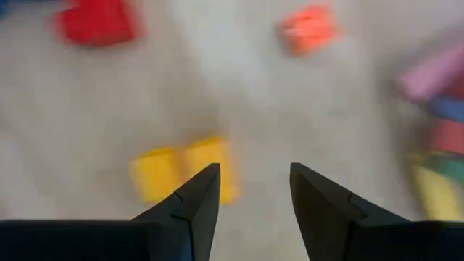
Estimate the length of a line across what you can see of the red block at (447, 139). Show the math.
Real span ≈ 2.6 cm
Edge pixels: (446, 151), (451, 121)
Apparent span = √((451 − 446)² + (151 − 121)²) = 30 px
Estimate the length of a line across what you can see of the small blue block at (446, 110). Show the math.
Real span ≈ 1.7 cm
Edge pixels: (445, 118), (450, 98)
Apparent span = √((450 − 445)² + (118 − 98)²) = 21 px
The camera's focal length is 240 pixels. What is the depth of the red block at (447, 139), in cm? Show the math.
Distance = focal length × real span / apparent span = 240 × 2.6 / 30 = 20.8 cm
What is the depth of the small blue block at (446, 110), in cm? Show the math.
Distance = focal length × real span / apparent span = 240 × 1.7 / 21 = 19.4 cm
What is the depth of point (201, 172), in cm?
9.3
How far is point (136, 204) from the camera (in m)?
0.23
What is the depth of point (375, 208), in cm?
6.5
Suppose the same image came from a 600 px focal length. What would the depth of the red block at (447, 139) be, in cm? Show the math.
Distance = focal length × real span / apparent span = 600 × 2.6 / 30 = 52.0 cm
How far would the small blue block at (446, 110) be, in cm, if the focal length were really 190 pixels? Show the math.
Distance = focal length × real span / apparent span = 190 × 1.7 / 21 = 15.4 cm
